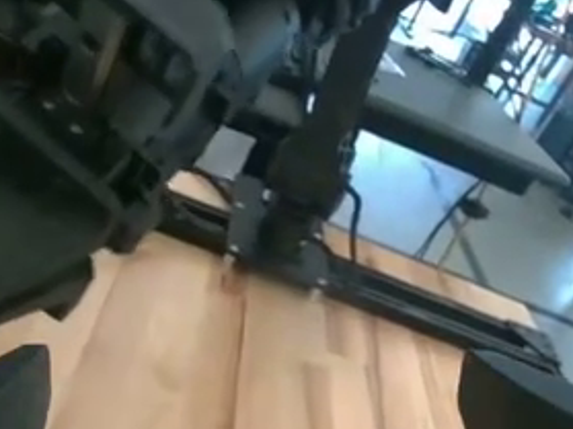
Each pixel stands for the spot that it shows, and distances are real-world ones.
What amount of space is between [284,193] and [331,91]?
5.42 inches

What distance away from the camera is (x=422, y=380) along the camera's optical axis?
2.375 ft

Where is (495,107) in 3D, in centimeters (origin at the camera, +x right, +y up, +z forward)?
(41.4, 21.2, 141.2)

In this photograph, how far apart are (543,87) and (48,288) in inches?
205.67

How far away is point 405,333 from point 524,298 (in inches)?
106.53

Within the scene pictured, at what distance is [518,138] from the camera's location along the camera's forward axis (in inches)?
49.02

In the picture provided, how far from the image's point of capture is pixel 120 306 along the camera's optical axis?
23.82 inches

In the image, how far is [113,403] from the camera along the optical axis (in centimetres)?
50.5

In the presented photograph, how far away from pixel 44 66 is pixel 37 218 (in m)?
0.044

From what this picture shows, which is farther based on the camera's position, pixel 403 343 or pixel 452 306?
pixel 452 306

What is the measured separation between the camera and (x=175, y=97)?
6.77 inches

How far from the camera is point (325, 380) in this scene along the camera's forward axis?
2.129 feet

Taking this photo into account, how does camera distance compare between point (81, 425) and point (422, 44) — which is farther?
point (422, 44)

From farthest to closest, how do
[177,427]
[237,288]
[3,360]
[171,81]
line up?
[237,288] → [177,427] → [171,81] → [3,360]

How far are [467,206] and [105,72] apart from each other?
1.323m

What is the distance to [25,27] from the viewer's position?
0.209 metres

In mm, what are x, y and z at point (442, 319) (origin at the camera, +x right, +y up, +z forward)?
(186, -129, 830)

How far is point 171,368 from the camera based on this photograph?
56.6cm

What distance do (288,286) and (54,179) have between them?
1.931ft

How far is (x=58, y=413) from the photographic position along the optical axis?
1.544 ft

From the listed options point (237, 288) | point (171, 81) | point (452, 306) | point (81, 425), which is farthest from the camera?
point (452, 306)

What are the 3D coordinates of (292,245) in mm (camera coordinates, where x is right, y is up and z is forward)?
(4, -36, 770)

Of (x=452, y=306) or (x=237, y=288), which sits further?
(x=452, y=306)
